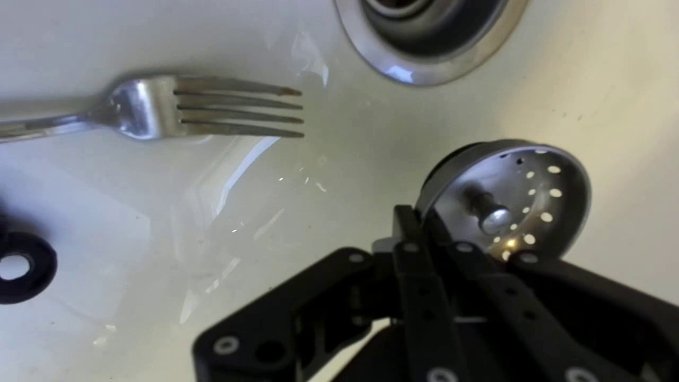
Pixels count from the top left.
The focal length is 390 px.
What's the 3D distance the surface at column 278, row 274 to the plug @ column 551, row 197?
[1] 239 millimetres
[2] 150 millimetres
[2]
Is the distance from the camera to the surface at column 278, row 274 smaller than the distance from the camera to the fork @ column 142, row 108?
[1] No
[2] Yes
[1]
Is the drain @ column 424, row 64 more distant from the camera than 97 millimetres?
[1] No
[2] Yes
[2]
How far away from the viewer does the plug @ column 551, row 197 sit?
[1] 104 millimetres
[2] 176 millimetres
[2]
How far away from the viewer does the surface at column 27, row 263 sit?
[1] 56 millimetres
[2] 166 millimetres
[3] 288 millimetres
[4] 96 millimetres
[2]
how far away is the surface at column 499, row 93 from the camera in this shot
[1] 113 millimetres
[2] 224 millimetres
[2]
